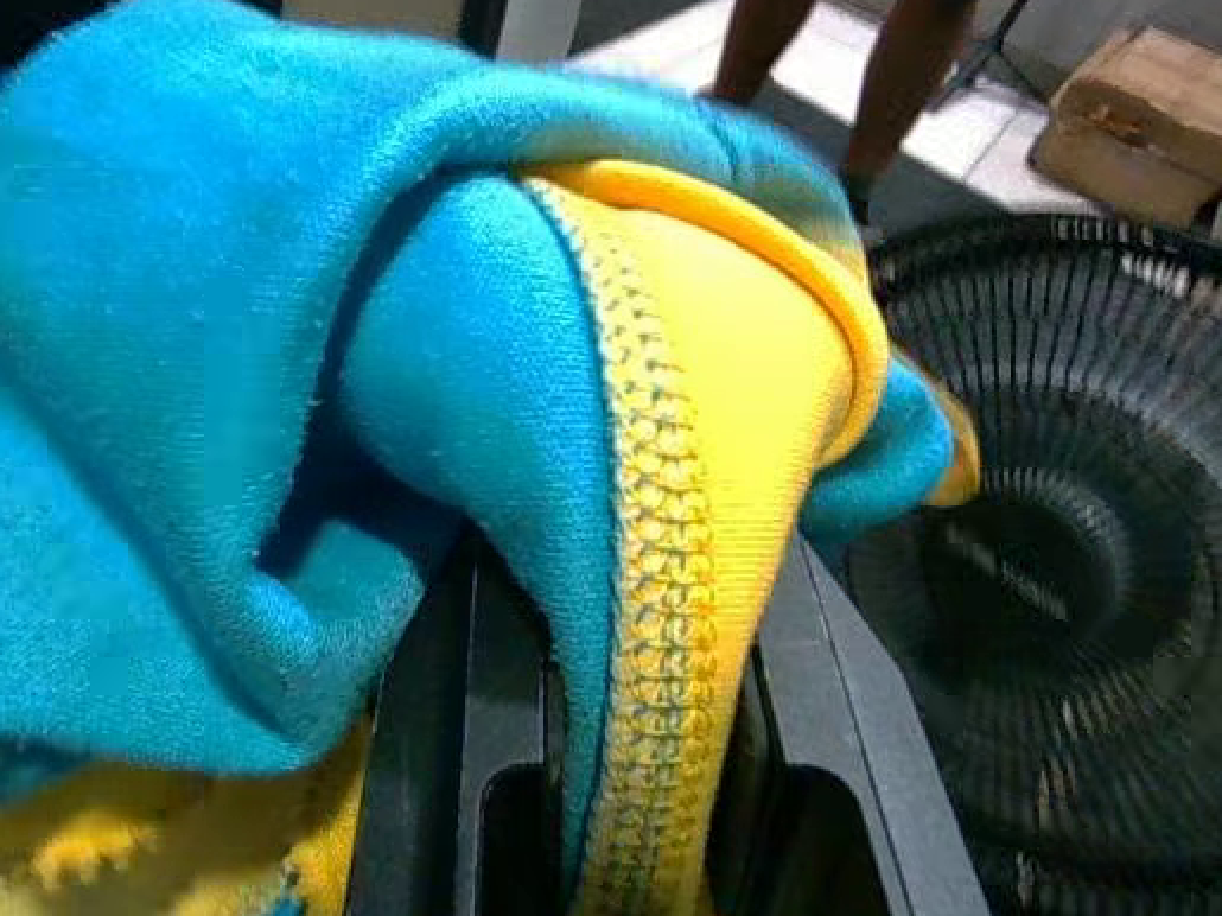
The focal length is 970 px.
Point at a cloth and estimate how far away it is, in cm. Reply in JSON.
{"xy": [252, 323], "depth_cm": 6.8}
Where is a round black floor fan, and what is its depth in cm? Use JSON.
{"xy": [1068, 620], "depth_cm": 43.8}
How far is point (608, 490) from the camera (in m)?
0.063
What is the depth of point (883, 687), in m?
0.071
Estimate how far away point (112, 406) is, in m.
0.071
